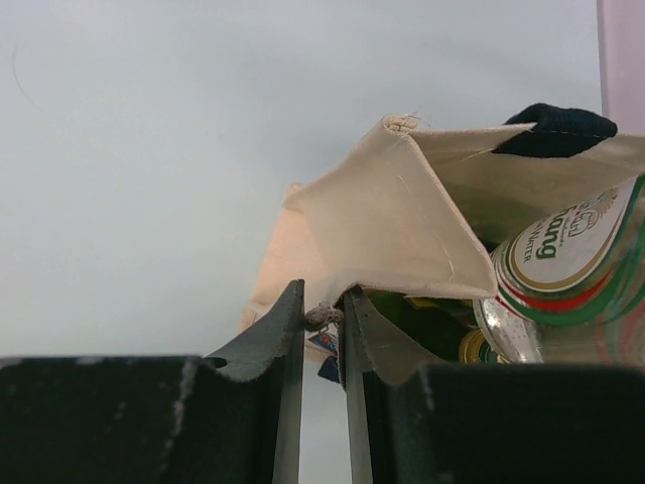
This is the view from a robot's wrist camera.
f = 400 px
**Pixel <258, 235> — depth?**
Roughly 36.5 centimetres

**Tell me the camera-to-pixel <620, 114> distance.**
Roughly 50.1 centimetres

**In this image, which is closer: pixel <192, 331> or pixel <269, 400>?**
Pixel <269, 400>

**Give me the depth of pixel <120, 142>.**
Roughly 34.0 centimetres

